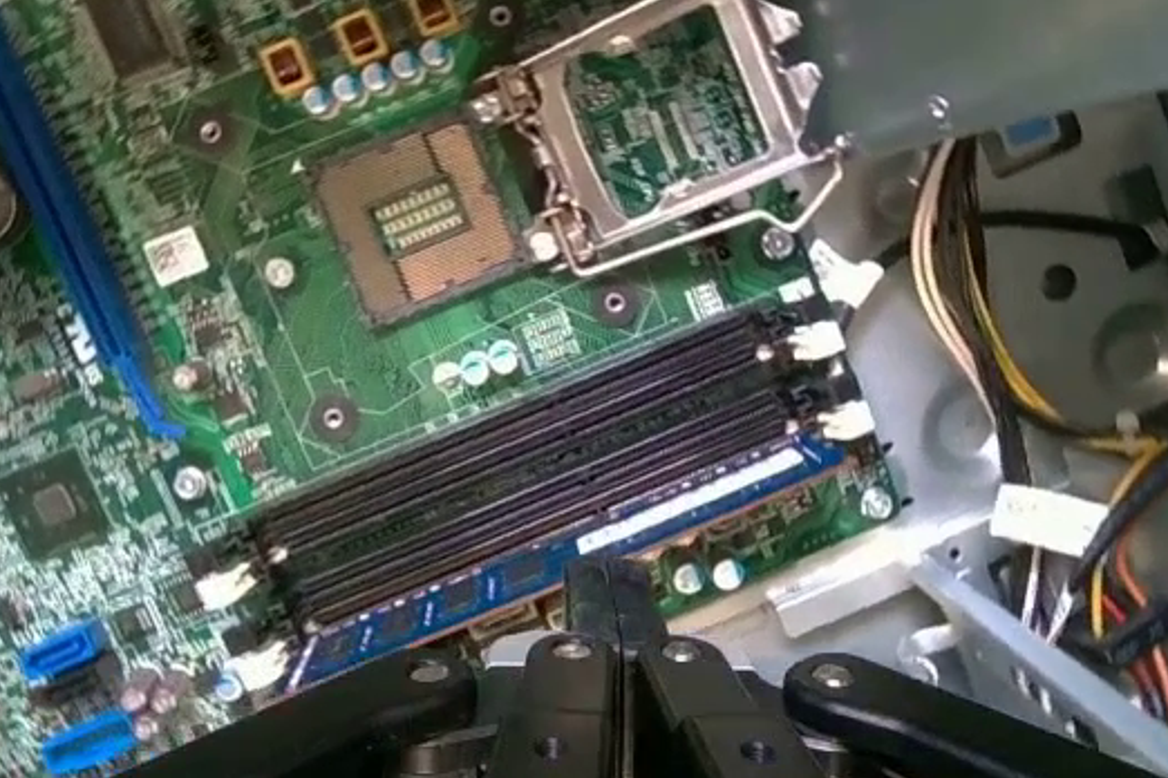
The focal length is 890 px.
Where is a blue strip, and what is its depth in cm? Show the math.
Position in the image: (23, 137)
Opposite edges: (39, 230), (88, 208)
Apparent size = √((88 - 39)² + (230 - 208)²) = 54 px
True size ≈ 1.2 cm
Depth = focal length × true size / apparent size = 890 × 1.2 / 54 = 19.8 cm
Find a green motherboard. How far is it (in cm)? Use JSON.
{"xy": [258, 12], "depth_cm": 21.1}
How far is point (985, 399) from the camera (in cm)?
23.0
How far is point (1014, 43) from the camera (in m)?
0.128
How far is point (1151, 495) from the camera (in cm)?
18.8
